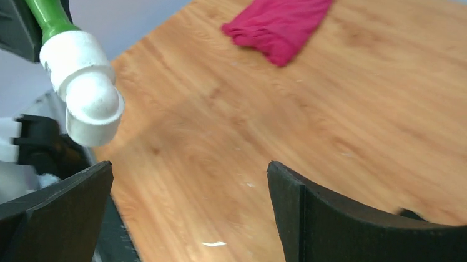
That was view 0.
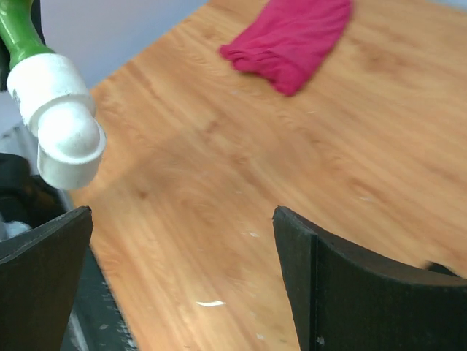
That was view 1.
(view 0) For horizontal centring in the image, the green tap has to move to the right.
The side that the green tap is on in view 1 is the left.
